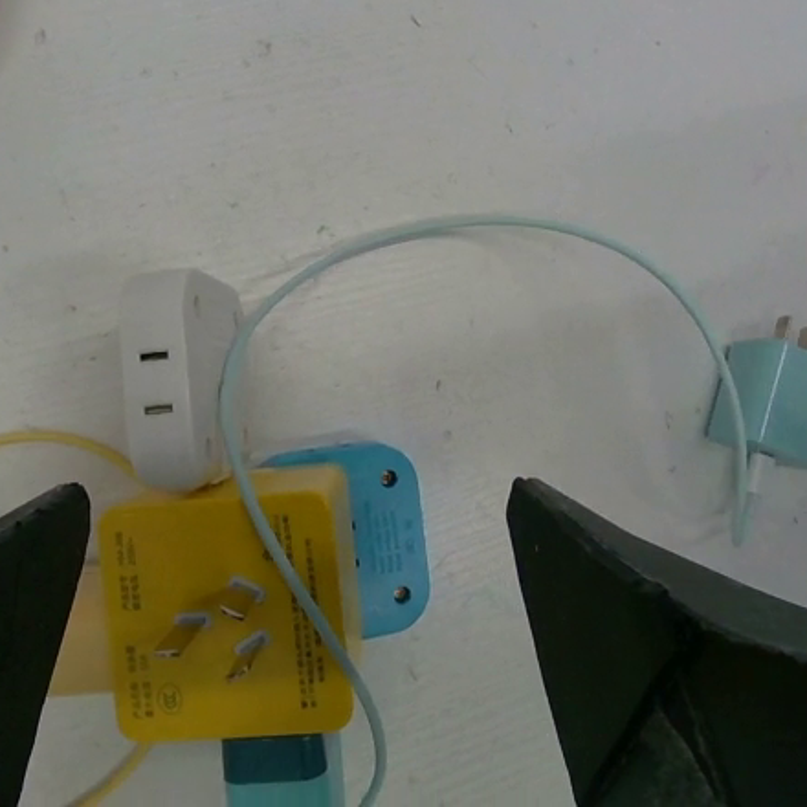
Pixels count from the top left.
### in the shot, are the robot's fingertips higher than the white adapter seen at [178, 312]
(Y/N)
N.

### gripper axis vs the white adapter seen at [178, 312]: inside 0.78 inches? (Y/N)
N

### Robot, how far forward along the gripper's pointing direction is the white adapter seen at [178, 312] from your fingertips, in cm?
Approx. 4.3 centimeters.

